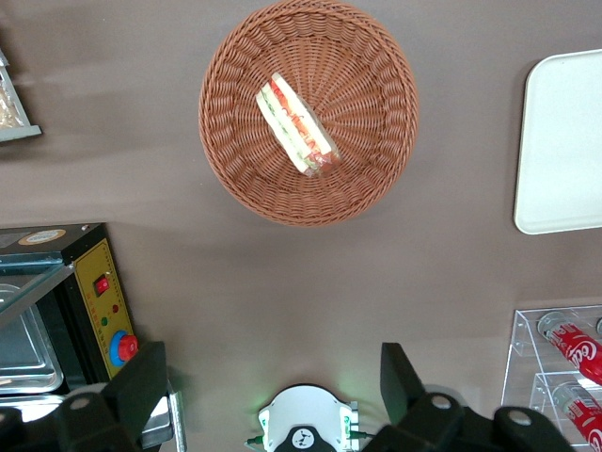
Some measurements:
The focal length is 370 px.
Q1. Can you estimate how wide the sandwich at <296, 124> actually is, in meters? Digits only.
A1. 0.054

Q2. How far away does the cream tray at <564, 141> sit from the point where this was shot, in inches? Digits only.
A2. 21.4

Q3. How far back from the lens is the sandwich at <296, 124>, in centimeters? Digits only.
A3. 44.8

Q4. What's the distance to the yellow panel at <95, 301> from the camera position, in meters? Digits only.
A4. 0.550

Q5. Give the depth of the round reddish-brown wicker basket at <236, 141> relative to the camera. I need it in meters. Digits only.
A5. 0.537

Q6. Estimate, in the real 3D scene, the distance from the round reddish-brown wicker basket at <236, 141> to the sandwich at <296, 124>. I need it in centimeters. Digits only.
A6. 12.7

